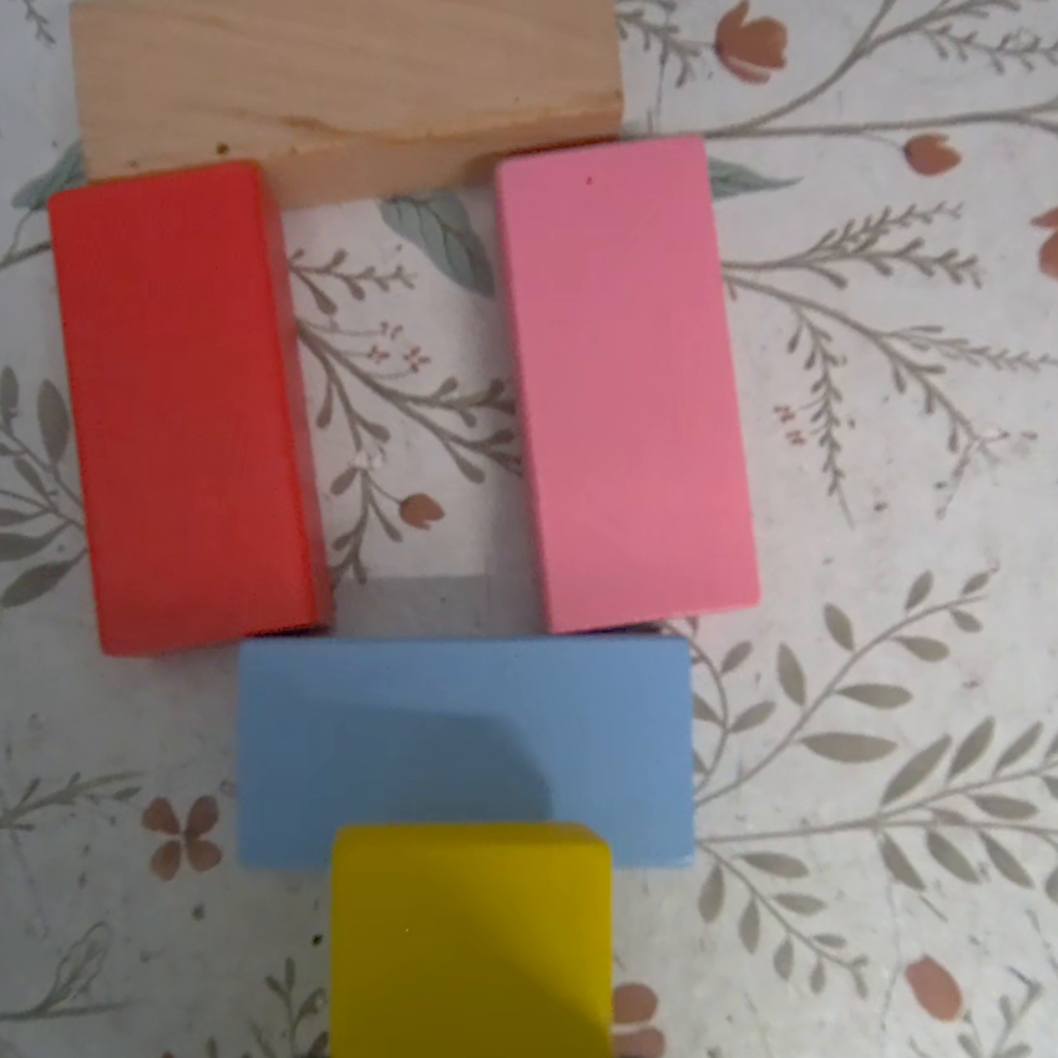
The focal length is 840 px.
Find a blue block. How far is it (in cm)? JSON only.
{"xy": [462, 737], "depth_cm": 11.0}
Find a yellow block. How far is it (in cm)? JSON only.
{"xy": [469, 955], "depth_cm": 8.3}
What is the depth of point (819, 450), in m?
0.125
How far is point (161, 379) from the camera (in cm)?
11.3
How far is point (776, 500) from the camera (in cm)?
12.5
